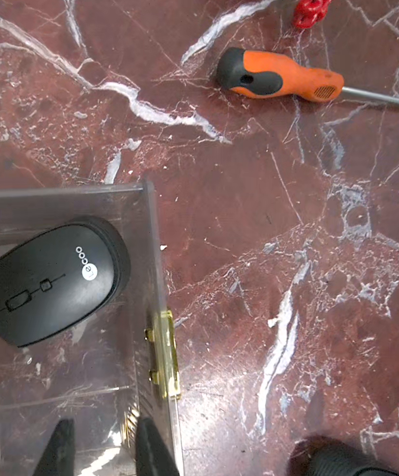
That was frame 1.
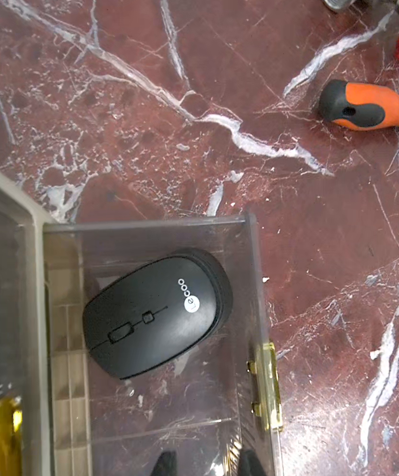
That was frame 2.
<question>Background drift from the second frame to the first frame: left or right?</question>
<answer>Left</answer>
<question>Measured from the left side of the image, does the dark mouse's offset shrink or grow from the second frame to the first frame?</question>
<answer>Shrink</answer>
